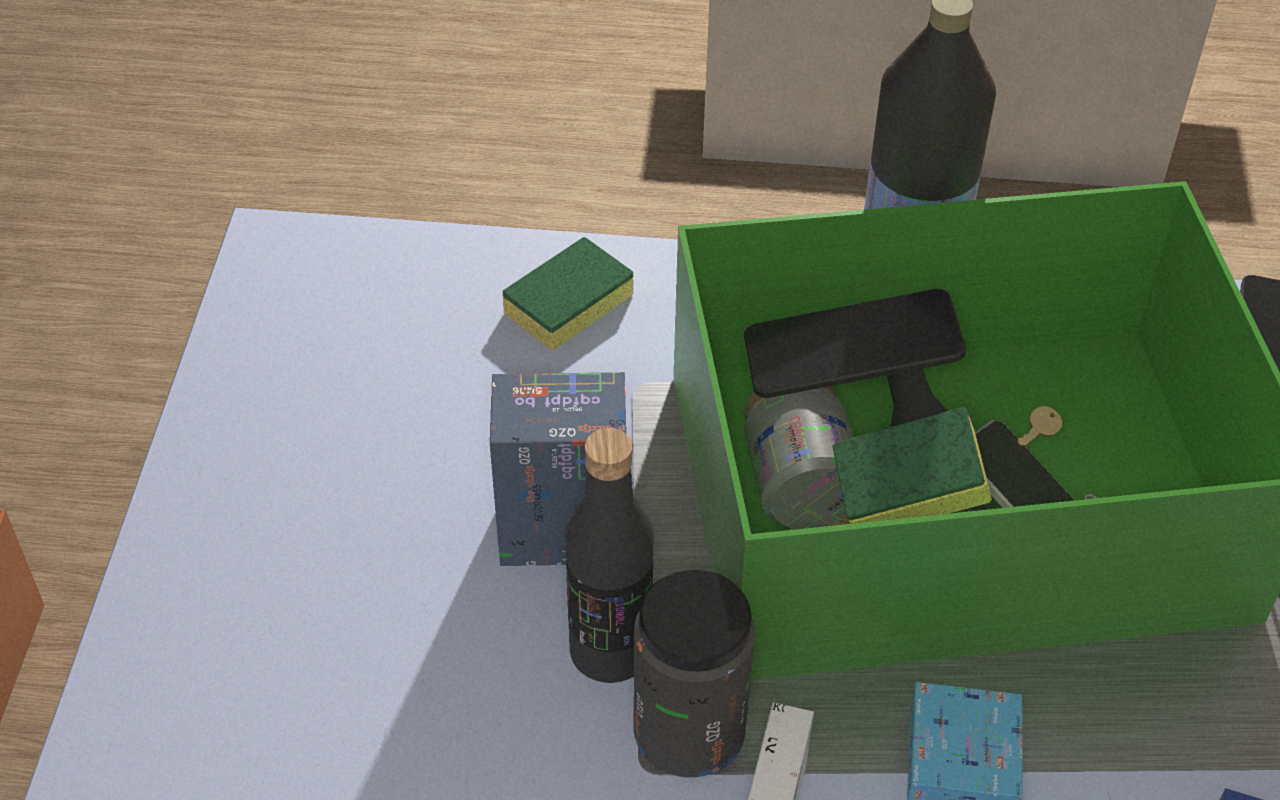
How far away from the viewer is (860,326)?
1.381 meters

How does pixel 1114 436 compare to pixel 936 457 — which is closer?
pixel 936 457

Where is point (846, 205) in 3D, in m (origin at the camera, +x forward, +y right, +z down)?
(3.016, 0.339, -0.320)

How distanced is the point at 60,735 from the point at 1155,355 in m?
0.905

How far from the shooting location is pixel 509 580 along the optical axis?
54.50 inches

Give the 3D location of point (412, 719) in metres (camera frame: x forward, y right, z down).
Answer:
(1.304, -0.162, 0.227)

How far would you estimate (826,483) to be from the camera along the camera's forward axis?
1324 mm

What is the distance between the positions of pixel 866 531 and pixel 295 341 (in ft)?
1.871

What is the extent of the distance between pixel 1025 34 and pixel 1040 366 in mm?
1438

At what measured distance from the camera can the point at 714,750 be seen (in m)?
1.245

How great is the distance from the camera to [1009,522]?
122.1cm

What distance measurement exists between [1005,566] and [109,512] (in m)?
1.661

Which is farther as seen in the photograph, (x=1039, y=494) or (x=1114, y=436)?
(x=1114, y=436)

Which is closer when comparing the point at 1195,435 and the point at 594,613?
the point at 594,613

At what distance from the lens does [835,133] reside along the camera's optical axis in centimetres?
301.8

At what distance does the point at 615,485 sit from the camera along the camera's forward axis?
117.8 centimetres

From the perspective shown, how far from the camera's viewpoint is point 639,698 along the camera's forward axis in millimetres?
1232
